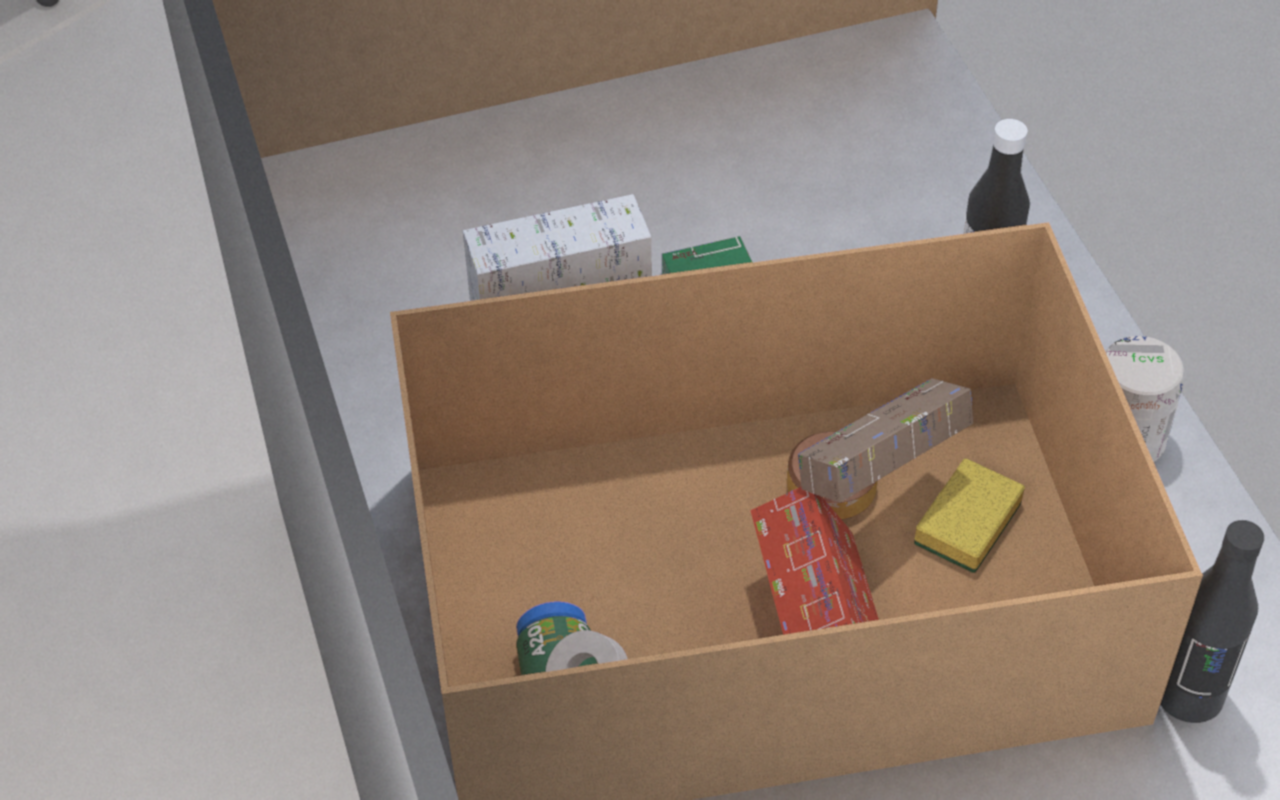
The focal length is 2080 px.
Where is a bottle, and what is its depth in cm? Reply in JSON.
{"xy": [1216, 629], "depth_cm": 169.6}
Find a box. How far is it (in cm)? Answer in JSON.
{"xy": [885, 440], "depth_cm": 181.7}
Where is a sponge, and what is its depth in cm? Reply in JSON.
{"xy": [969, 515], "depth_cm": 191.2}
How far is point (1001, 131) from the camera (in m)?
1.953
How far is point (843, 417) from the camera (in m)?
2.026
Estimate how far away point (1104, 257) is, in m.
3.029
